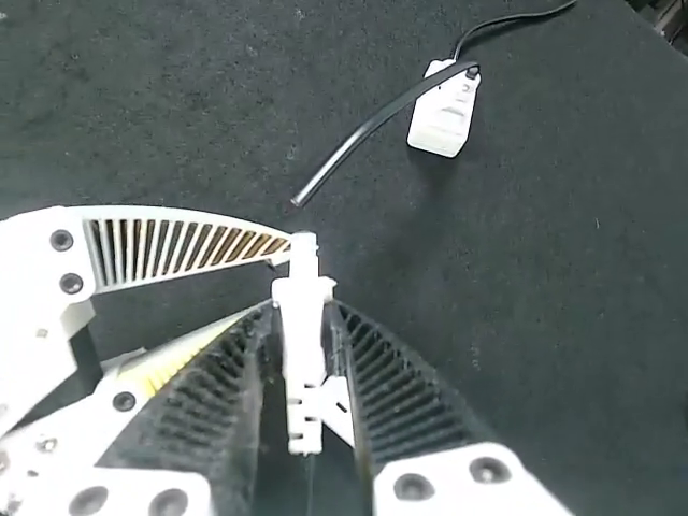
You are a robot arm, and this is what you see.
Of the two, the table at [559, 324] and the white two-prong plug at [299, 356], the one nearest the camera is the white two-prong plug.
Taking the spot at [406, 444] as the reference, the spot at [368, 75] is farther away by 18.9 cm.
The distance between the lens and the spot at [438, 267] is 24.8 cm.
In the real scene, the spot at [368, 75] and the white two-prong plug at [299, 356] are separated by 19.6 cm, point to point.
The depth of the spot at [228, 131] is 24.8 cm.
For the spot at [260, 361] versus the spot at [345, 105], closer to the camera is the spot at [260, 361].
